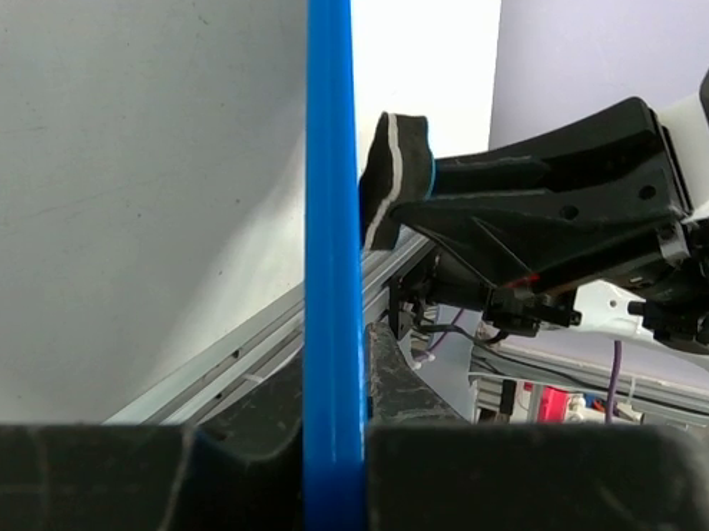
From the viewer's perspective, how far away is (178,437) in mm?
37

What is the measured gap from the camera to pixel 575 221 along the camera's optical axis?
0.25 meters

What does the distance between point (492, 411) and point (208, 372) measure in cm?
102.9

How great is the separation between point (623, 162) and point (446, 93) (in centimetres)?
32.5

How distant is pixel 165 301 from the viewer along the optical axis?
0.26m

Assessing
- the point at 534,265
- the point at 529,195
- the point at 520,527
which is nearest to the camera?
the point at 520,527

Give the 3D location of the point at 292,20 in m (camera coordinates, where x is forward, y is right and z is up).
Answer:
(0.305, -0.033, 0.132)

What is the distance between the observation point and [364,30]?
1.251 ft

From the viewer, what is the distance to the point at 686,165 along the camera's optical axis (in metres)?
0.25

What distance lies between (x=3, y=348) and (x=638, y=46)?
74.1 centimetres

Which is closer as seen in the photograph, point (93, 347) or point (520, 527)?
point (520, 527)

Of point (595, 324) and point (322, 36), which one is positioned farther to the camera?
point (595, 324)

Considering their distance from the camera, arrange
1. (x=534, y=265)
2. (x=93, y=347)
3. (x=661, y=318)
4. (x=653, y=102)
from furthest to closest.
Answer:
(x=653, y=102)
(x=661, y=318)
(x=534, y=265)
(x=93, y=347)

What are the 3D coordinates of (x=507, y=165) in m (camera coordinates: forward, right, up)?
(0.264, 0.073, 0.048)

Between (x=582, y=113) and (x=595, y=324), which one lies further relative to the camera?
(x=582, y=113)

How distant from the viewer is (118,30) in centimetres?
20.9

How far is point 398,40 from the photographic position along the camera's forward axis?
1.424ft

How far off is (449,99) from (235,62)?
0.35 m

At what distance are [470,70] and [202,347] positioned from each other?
47.0 centimetres

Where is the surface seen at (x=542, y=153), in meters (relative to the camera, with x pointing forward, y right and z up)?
(0.265, 0.090, 0.053)

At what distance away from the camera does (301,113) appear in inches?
13.02

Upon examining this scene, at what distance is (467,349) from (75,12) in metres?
0.76

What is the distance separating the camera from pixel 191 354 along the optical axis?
28.1 cm
